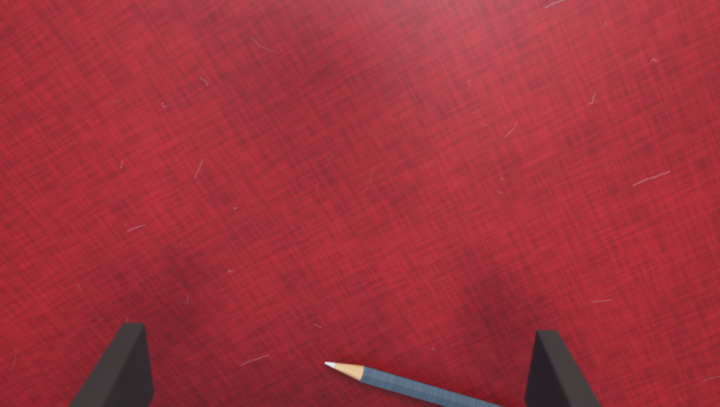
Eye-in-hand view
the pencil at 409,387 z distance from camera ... 29.5cm
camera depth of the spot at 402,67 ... 24.4cm
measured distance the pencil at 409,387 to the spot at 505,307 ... 6.0cm
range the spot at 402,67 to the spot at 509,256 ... 9.7cm
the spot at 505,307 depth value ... 28.6cm
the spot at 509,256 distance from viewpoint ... 27.5cm
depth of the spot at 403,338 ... 29.4cm
